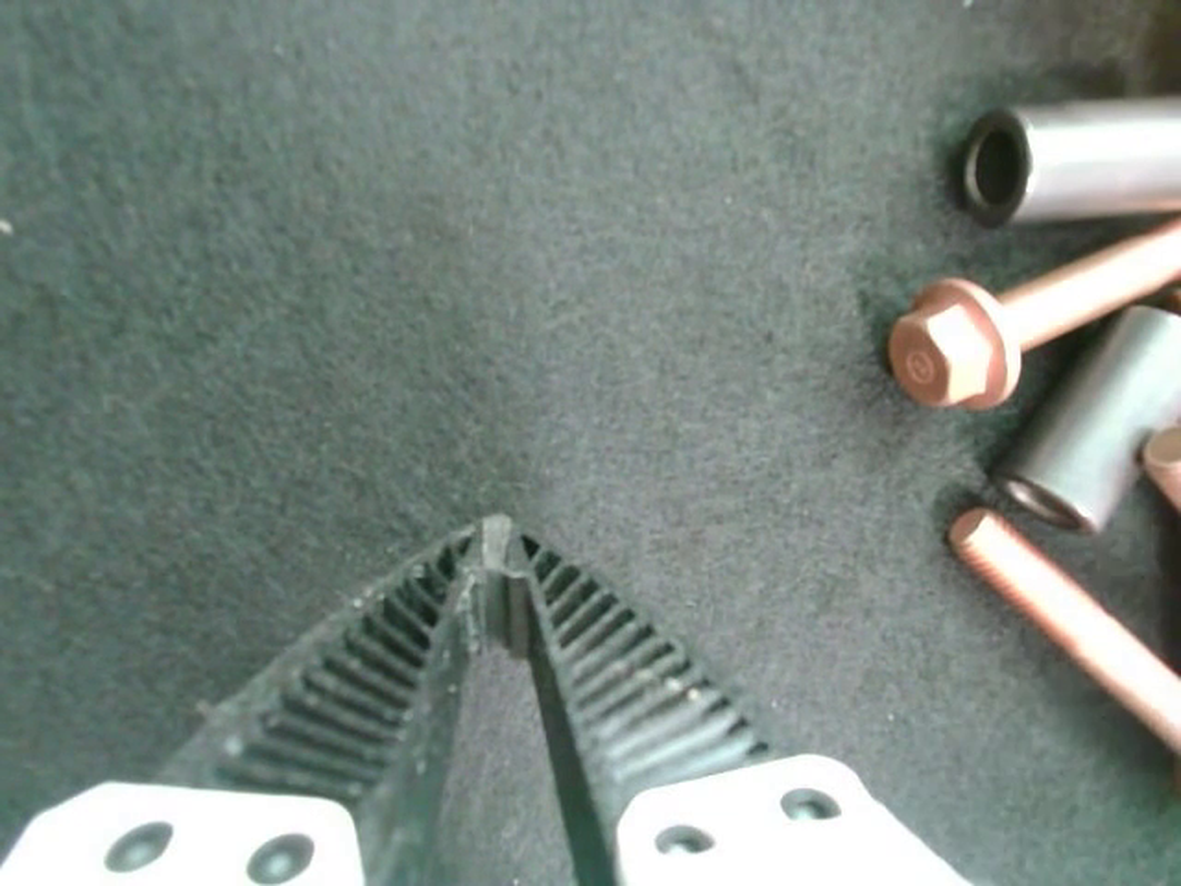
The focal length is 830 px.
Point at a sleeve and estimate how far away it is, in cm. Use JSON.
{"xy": [1071, 165], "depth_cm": 12.1}
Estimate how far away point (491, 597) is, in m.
0.116
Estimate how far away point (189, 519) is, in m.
0.123
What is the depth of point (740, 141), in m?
0.128
